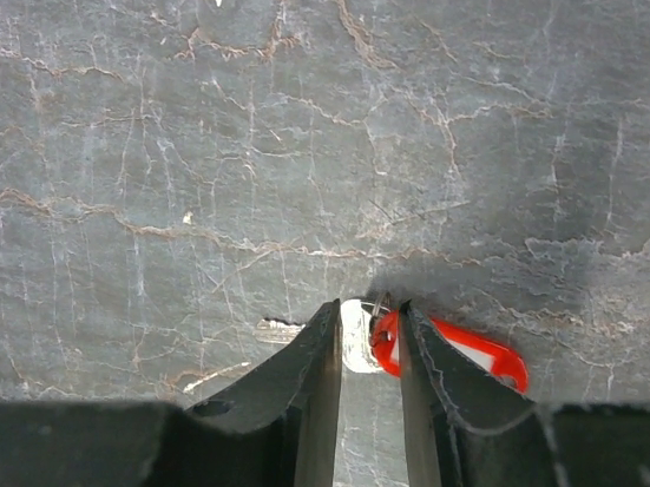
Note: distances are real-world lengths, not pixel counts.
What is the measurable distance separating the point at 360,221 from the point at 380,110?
35 millimetres

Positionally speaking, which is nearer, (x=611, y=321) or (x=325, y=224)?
(x=611, y=321)

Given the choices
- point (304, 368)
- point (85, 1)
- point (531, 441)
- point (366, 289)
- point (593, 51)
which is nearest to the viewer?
point (531, 441)

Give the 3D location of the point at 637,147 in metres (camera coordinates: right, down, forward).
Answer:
(0.082, -0.025, 0.127)

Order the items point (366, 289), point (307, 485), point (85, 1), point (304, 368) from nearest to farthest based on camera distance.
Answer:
point (307, 485), point (304, 368), point (366, 289), point (85, 1)

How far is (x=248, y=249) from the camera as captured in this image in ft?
0.592

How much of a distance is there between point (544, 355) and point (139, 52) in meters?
0.170

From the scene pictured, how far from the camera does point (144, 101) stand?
0.625ft

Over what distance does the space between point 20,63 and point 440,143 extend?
171 mm

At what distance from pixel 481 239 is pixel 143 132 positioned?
0.415ft

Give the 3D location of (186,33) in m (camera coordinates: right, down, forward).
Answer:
(-0.046, -0.071, 0.179)

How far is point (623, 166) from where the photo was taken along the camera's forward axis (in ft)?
0.423

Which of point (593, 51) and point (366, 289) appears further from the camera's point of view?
point (366, 289)

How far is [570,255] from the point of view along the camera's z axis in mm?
137

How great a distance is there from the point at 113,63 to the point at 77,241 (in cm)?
7.1

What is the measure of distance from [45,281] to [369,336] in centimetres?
14.4

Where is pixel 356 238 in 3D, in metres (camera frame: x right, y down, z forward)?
(0.011, -0.001, 0.163)

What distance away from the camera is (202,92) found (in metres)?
0.180

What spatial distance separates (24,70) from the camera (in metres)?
0.212

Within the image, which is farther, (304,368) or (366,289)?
(366,289)

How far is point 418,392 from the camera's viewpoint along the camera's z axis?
3.41 inches

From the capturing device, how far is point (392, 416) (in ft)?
0.544

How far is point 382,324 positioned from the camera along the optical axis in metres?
0.161
